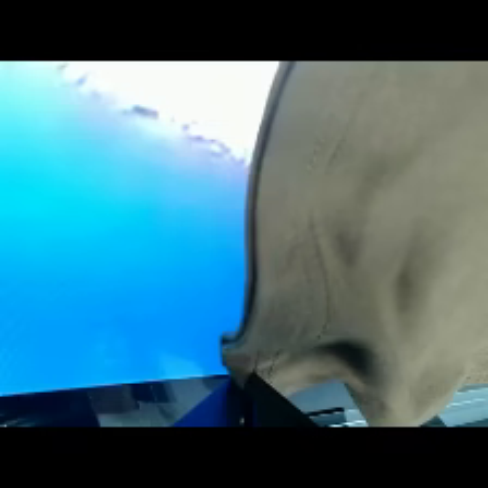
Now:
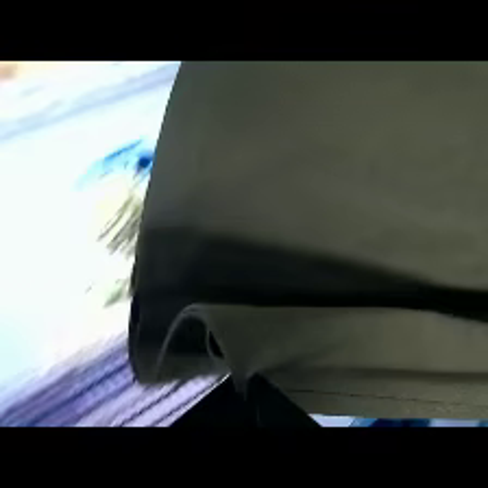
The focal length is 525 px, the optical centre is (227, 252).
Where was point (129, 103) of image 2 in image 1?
out of view
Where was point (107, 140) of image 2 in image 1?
out of view
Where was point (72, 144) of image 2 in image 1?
out of view
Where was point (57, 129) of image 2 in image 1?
out of view
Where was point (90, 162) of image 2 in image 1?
out of view
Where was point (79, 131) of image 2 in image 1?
out of view
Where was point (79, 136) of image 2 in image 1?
out of view
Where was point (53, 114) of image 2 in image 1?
out of view
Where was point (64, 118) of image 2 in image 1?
out of view
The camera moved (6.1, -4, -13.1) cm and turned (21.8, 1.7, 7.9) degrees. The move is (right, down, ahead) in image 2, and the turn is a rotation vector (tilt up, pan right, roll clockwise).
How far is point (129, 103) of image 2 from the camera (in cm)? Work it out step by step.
Match in image 1: out of view, so can't triangulate
Estimated depth ≈ 22.8 cm
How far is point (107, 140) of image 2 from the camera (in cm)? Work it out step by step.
Match in image 1: out of view, so can't triangulate
Estimated depth ≈ 22.9 cm
